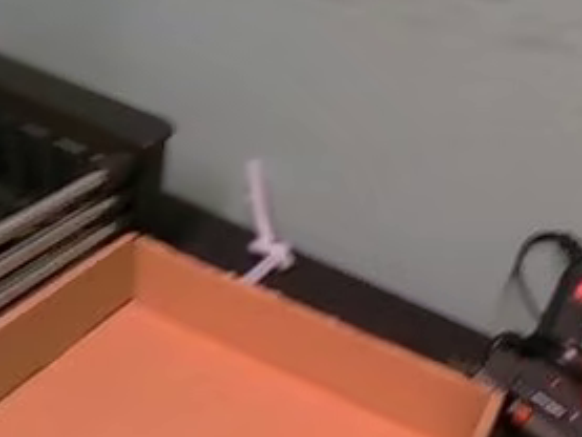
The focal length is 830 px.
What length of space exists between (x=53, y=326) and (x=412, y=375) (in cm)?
16.2

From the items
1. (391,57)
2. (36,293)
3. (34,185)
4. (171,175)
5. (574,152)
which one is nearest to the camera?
(36,293)

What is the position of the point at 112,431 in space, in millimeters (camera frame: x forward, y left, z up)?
(361, 75, -91)

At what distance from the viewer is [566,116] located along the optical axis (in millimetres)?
397

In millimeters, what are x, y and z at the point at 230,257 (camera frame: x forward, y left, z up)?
(488, 34, -23)

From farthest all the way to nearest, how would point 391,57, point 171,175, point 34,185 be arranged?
1. point 171,175
2. point 34,185
3. point 391,57

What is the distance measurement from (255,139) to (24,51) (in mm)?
179

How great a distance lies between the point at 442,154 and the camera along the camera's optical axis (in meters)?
0.44

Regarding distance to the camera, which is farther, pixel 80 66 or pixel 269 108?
pixel 80 66

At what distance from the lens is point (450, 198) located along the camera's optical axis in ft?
1.47

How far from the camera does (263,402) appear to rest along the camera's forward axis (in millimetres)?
388

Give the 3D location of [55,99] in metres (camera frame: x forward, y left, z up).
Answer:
(0.432, 0.114, 0.058)

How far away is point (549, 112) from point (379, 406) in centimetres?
16.7

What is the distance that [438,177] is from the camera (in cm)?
44.6

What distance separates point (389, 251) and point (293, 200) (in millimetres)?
67

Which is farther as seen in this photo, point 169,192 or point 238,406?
point 169,192

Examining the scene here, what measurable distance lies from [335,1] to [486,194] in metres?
0.13

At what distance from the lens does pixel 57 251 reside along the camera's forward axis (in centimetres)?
38.8

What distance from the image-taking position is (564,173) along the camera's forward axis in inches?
16.08

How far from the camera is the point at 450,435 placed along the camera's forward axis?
374 millimetres

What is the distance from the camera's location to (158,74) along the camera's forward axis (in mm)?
521

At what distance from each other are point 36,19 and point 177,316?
241 mm

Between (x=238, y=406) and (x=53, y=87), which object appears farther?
(x=53, y=87)
